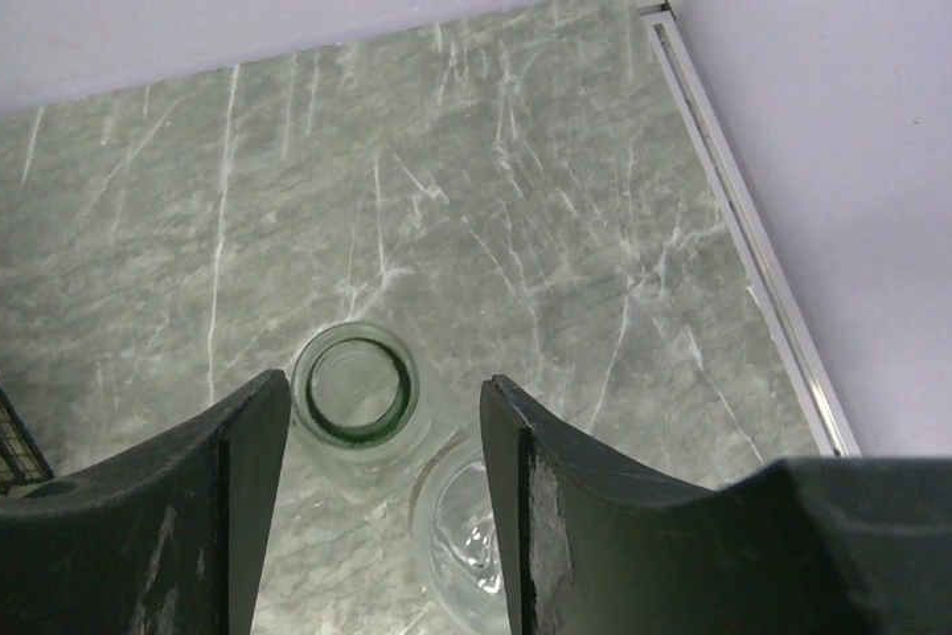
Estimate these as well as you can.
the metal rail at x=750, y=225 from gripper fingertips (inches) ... 15
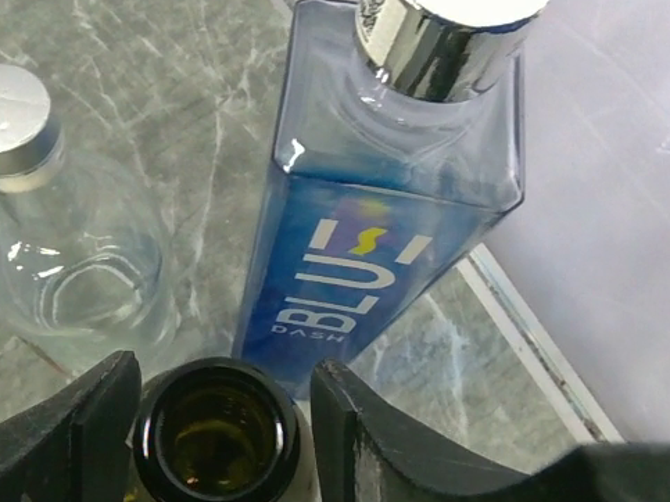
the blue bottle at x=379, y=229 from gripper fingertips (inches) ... 2
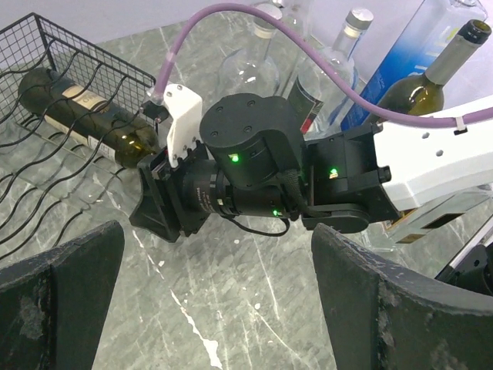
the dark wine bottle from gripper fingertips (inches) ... 15
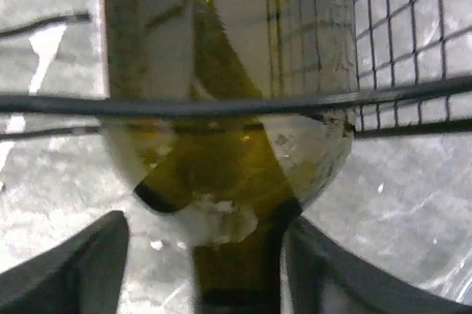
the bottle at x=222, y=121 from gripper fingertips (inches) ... 2
